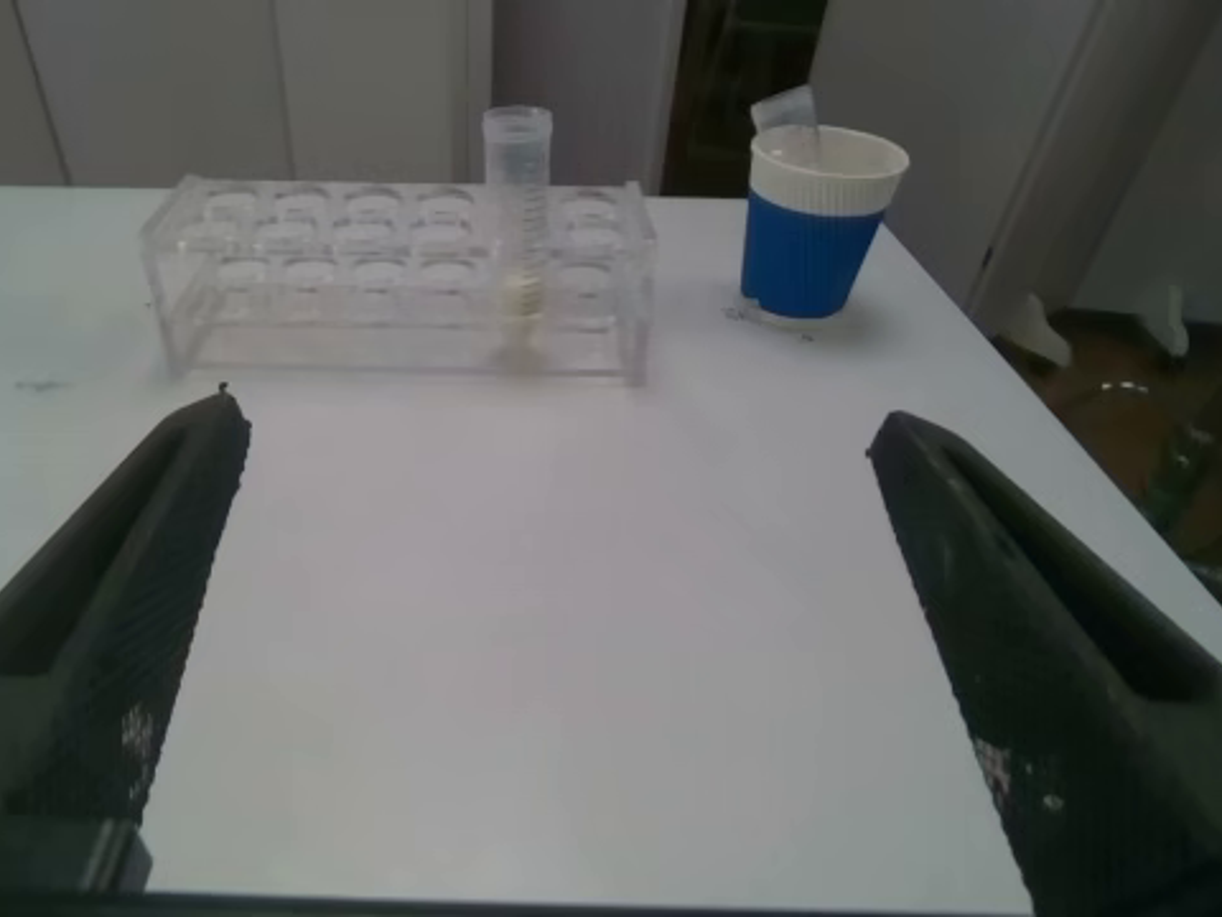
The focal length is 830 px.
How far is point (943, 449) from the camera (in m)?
0.110
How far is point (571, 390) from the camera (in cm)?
41.1
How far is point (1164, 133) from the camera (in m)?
1.595
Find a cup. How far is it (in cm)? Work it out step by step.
Pixel: (828, 169)
Endpoints: (816, 320), (832, 129)
Apparent size = sqrt((832 - 816)^2 + (320 - 129)^2) = 192 px
Actual size: about 10.0 cm
Distance from the camera = focal length * actual size / apparent size = 830 * 10.0 / 192 = 43.2 cm
